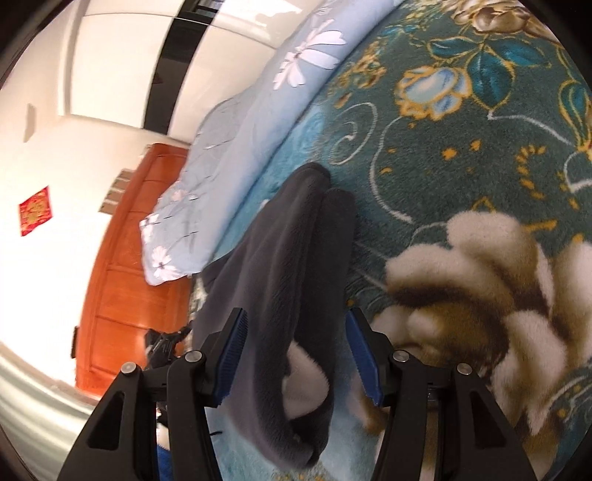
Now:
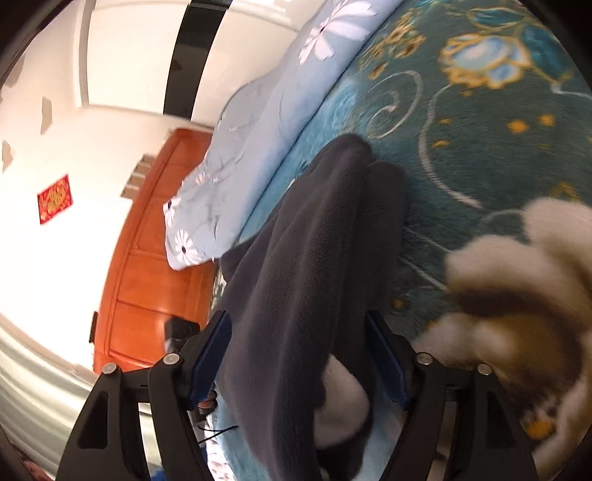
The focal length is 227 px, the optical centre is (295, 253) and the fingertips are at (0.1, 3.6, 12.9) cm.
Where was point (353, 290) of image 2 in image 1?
[311, 290]
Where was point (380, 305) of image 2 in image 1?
[335, 305]
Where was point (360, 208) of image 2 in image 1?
[318, 226]
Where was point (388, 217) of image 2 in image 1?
[340, 234]
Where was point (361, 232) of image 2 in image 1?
[318, 246]
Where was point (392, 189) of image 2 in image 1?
[345, 210]
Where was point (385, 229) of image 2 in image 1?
[338, 244]
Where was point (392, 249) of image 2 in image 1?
[344, 259]
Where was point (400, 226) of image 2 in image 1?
[351, 241]
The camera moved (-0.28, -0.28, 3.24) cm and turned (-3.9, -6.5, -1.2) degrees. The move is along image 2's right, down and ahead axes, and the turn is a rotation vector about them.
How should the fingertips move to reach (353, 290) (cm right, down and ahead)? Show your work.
Same point in image 1: (311, 290)
Lens distortion: small
Corrected for the turn = (311, 290) rotated by (3.9, 6.5, 1.2) degrees = (336, 275)
Parallax in x = 336 − 353 = -17 px
Pixels from centre = 336 − 295 = 41 px
Depth = (focal length × move right − pixels from centre × move ahead) ÷ parallax = (227 × (-0.28) − 41 × 3.24) ÷ (-17) = (-63.56 − 132.84) ÷ (-17) = -196.4 ÷ (-17) = 11.6 cm
Right of the camera ≈ 3.1 cm
Down from the camera ≈ 2.0 cm
From the fingertips = (right, down, depth) − fingertips = (3.1, 2.0, 11.6) − (0.1, 3.6, 12.9) = (3.0, -1.6, -1.3) cm
Would the fingertips close on that exact spot? no
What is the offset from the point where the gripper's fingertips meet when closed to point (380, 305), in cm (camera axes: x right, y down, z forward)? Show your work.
Same point in image 1: (335, 305)
Lens distortion: too large to triangulate
Depth ≈ 11.3 cm
Right of the camera ≈ 4.6 cm
Down from the camera ≈ 2.8 cm
From the fingertips = (right, down, depth) − fingertips = (4.6, 2.8, 11.3) − (0.1, 3.6, 12.9) = (4.5, -0.8, -1.6) cm
Would the fingertips close on that exact spot? maybe
